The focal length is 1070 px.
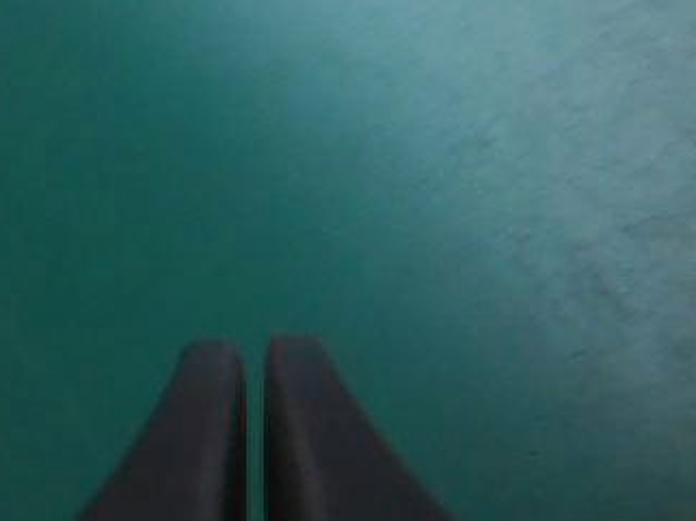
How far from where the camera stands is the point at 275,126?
0.49m

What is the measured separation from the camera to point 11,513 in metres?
0.50

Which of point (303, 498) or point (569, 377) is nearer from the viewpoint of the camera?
point (303, 498)

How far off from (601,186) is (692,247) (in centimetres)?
4.0

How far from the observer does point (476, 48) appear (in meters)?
0.46

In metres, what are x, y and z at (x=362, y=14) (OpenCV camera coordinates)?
(0.007, -0.114, 0.486)

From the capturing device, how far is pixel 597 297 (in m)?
0.43

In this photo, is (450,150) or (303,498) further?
(450,150)

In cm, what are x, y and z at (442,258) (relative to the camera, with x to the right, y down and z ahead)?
(3.9, -0.1, 45.1)

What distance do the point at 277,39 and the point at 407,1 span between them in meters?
0.07

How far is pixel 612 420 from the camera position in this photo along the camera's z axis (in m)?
0.42

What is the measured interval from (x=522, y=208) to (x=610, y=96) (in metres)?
0.06

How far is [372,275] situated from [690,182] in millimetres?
130

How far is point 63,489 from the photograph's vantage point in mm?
489

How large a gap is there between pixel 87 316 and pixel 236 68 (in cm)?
13.8

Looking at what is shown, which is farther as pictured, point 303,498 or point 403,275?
point 403,275

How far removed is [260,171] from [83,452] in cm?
15.1

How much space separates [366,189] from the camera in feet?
1.54

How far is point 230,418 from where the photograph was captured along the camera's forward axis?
3.89 inches

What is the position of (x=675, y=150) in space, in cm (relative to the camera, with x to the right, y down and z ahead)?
(12.6, -4.4, 42.8)

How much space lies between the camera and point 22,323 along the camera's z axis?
20.31 inches
